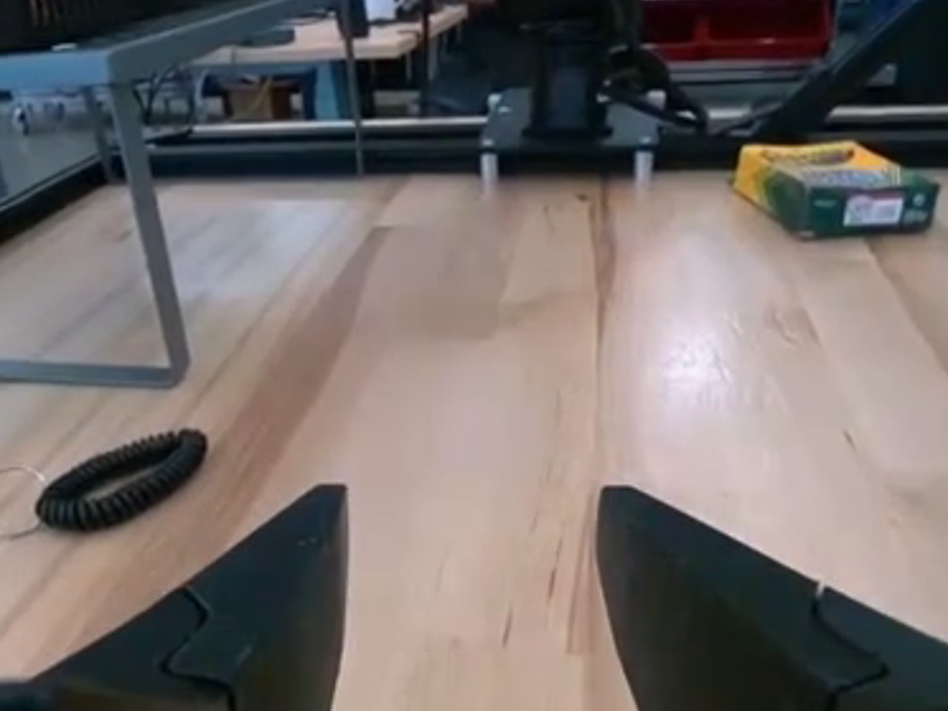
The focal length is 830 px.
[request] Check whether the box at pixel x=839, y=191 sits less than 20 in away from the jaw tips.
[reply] yes
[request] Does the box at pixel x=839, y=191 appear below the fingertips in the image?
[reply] no
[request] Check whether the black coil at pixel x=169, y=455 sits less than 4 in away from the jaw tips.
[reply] no
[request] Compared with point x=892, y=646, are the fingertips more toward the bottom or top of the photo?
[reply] top
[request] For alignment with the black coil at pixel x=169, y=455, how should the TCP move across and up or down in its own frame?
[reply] left: 3.8 in and down: 2.8 in
